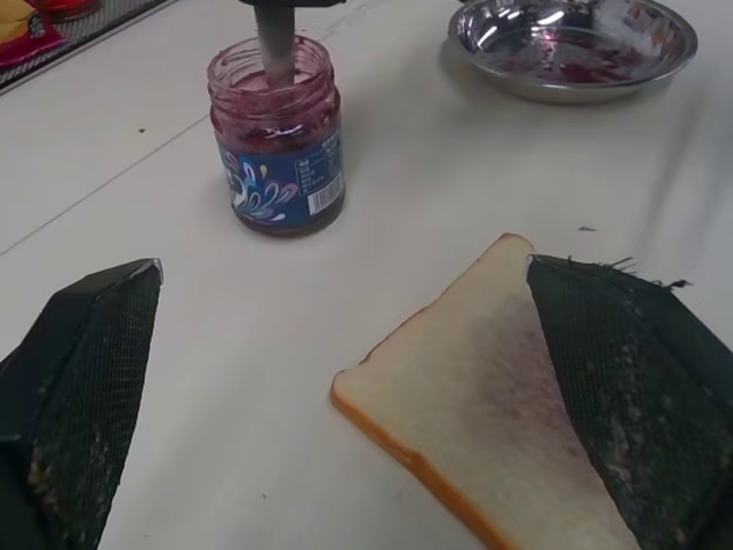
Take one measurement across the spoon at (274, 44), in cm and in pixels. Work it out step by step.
Physical size ~ 1.4 cm
Edge pixels: (260, 44), (294, 44)
Apparent size = 294 - 260 = 34 px
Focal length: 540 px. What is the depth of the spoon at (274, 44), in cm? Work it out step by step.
Distance from the camera = focal length * physical size / apparent size = 540 * 1.4 / 34 = 22.2 cm
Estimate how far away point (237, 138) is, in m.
0.217
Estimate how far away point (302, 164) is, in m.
0.224
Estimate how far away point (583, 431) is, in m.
0.083
